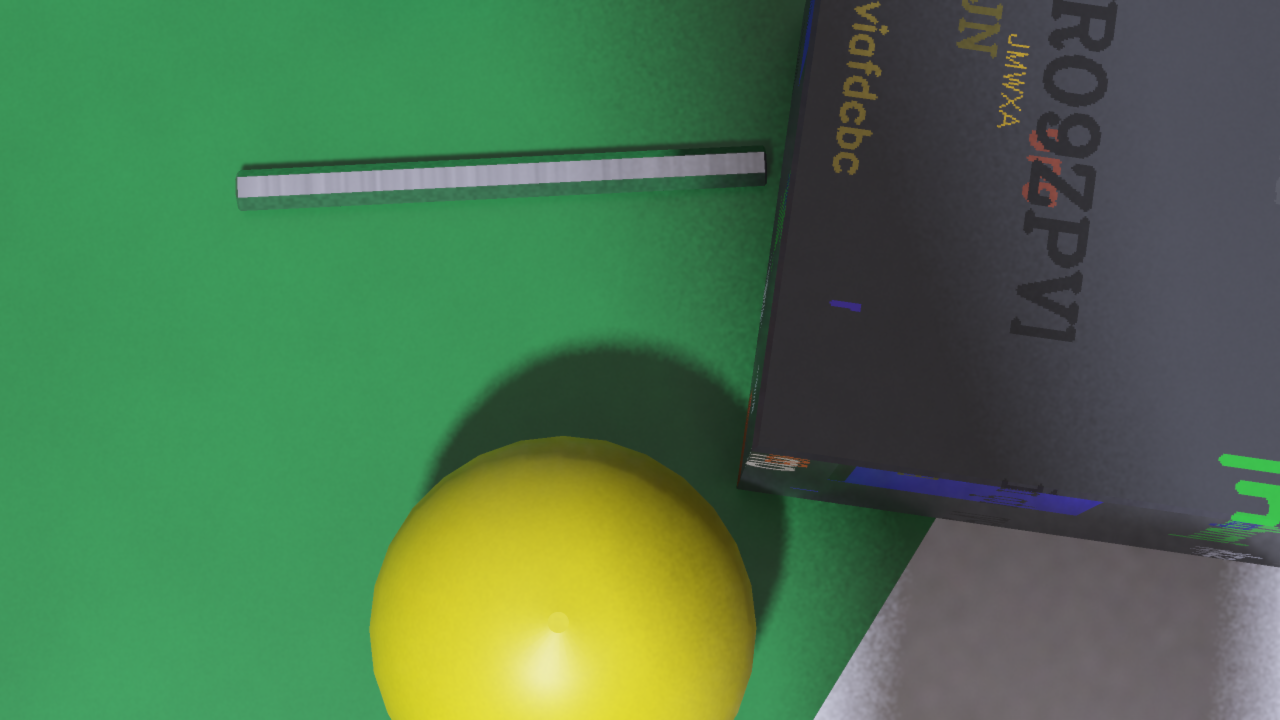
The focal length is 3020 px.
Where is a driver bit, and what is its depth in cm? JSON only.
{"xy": [501, 178], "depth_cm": 47.6}
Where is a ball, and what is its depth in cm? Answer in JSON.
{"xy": [563, 593], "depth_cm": 41.7}
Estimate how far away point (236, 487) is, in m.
0.48
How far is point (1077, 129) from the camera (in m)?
0.41
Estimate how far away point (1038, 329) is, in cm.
41.2
